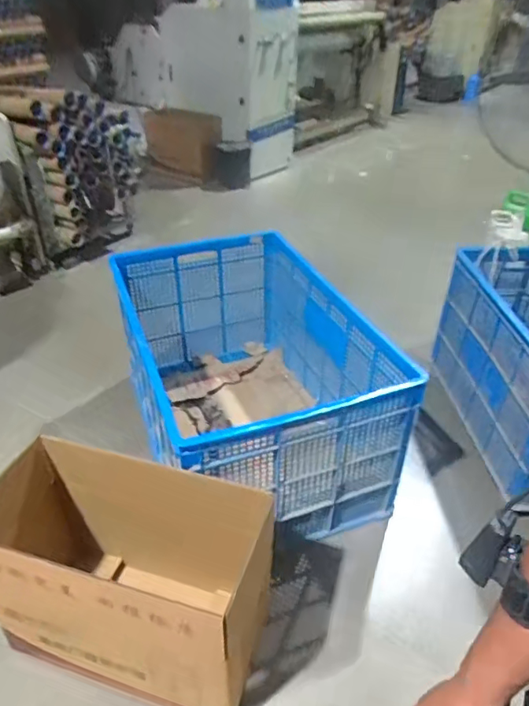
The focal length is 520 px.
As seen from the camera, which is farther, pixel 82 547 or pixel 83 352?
pixel 83 352

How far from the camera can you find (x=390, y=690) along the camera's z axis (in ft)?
4.374

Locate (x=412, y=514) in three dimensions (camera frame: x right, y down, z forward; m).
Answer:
(0.490, 0.534, 1.719)

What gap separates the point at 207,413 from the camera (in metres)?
1.891

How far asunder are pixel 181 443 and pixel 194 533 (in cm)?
27.6

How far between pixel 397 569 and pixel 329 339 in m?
0.727

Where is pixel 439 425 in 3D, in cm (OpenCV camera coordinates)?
(63.6, 26.2, 189.1)

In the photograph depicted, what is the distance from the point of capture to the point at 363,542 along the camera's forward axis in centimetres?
157.1

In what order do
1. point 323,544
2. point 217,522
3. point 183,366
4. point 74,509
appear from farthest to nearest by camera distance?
point 183,366 → point 323,544 → point 74,509 → point 217,522

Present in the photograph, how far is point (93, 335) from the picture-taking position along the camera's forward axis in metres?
2.028

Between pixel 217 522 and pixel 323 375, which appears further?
pixel 323 375

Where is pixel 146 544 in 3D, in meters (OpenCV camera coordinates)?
(-0.310, 0.500, 1.363)

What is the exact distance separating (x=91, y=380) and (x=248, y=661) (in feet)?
4.012

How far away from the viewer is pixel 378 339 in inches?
58.77

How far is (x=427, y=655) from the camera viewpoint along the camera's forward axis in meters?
1.400

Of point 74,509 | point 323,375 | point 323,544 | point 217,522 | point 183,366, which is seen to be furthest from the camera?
point 183,366

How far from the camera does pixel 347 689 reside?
1312 mm

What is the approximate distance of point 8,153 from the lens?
8.208ft

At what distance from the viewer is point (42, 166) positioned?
8.457ft

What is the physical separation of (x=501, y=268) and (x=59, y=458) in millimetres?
1795

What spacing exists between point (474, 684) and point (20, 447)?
1678 mm

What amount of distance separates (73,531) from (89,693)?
37.1 cm

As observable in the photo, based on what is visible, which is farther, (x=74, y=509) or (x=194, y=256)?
(x=194, y=256)
